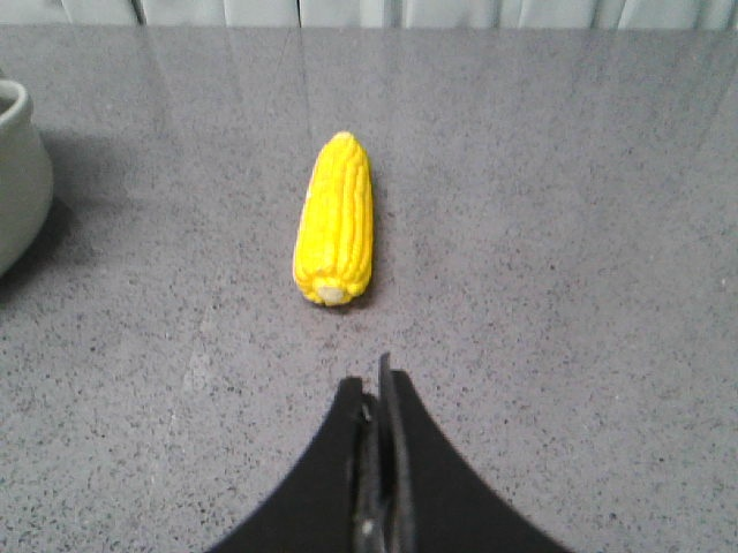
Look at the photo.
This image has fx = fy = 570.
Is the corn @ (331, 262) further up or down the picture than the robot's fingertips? up
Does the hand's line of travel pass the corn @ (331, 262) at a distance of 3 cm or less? no
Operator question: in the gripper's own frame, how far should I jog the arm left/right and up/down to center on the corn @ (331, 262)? left by 2.6 cm, down by 5.1 cm
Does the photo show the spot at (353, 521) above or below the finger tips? below
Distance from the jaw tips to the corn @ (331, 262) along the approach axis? roughly 23.0 cm
